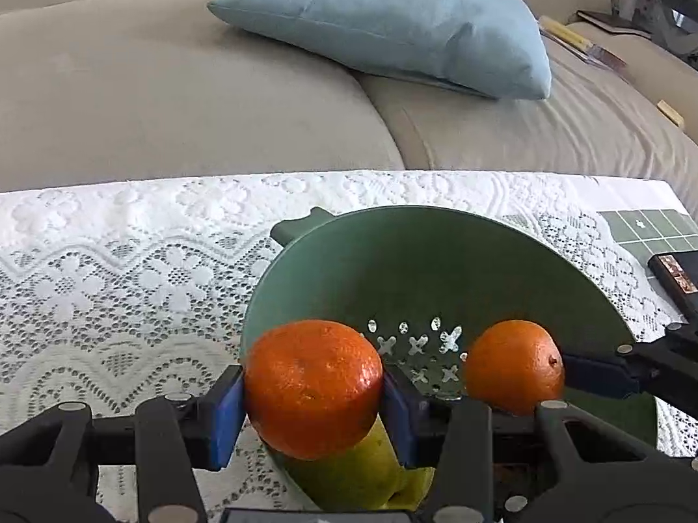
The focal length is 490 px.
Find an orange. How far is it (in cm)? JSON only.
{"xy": [313, 377], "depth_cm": 13.2}
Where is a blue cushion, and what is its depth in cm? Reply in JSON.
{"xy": [399, 19], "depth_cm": 54.1}
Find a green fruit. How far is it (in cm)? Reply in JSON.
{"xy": [363, 477], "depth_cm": 17.4}
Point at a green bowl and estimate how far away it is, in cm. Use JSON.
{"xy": [425, 277], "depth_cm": 28.4}
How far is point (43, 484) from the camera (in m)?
0.06
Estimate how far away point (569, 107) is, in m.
0.64
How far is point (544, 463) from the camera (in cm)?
7.8
